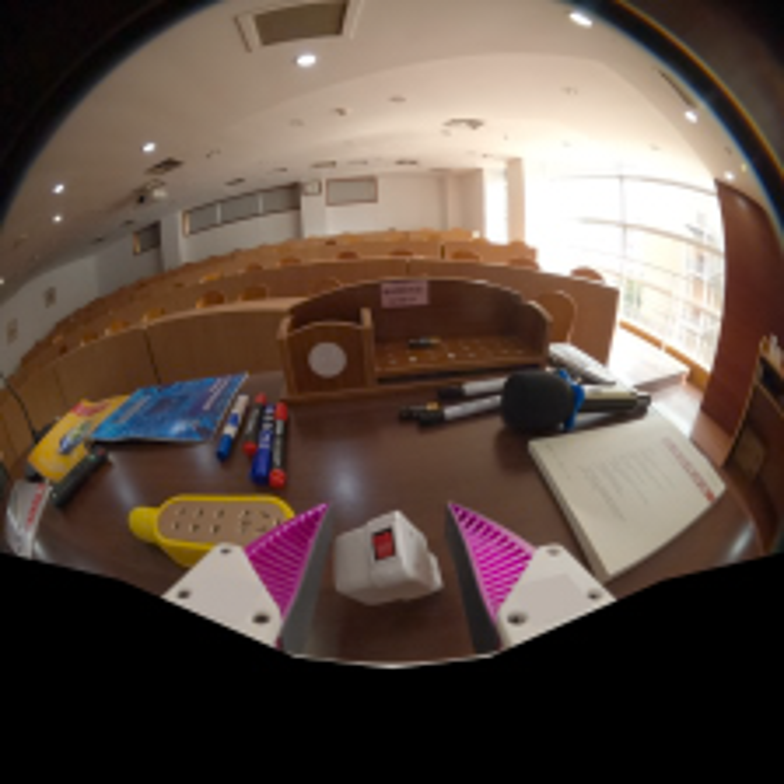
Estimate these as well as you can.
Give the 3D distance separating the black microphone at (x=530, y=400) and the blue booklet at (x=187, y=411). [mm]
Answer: ~486 millimetres
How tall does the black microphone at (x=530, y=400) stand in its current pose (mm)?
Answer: ~65 millimetres
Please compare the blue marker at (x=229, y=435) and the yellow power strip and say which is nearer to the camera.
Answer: The yellow power strip
